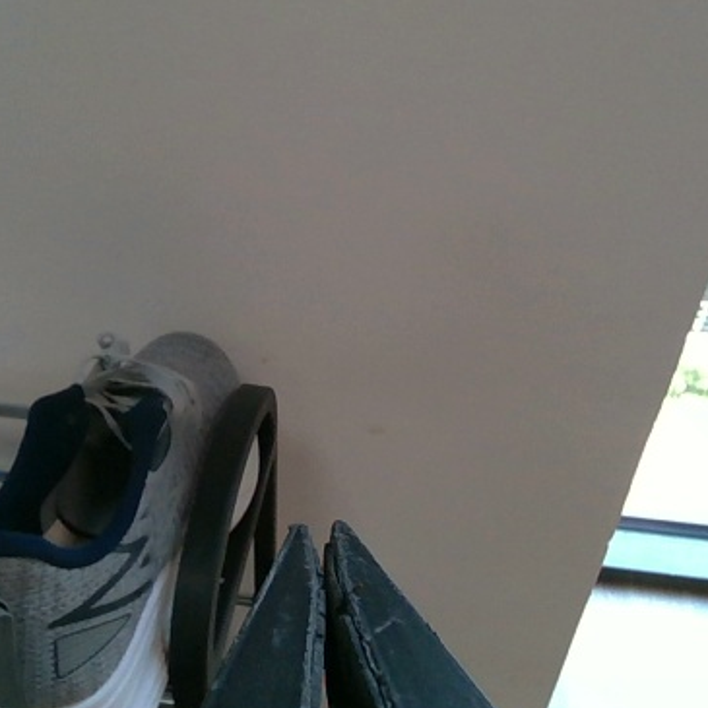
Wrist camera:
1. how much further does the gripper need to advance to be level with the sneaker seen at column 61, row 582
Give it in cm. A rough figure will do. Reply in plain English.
The along-axis distance from the fingertips to the sneaker seen at column 61, row 582 works out to 11 cm.
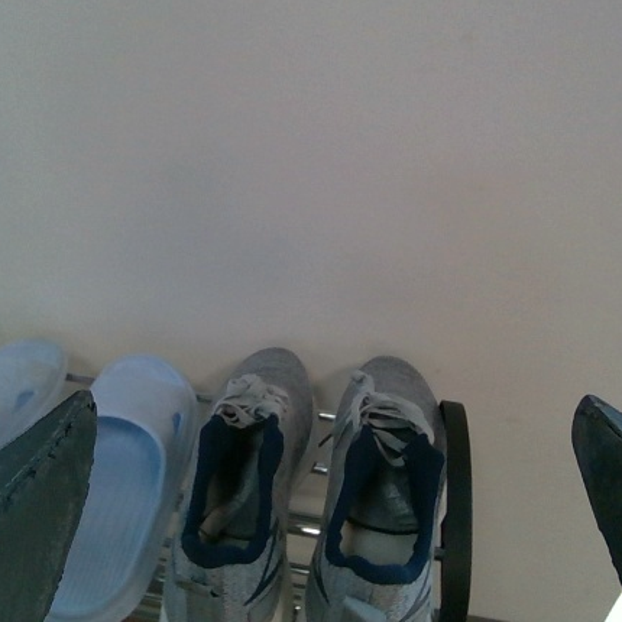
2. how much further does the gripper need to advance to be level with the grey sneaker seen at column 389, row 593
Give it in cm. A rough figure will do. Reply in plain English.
The along-axis distance from the fingertips to the grey sneaker seen at column 389, row 593 works out to 10 cm.
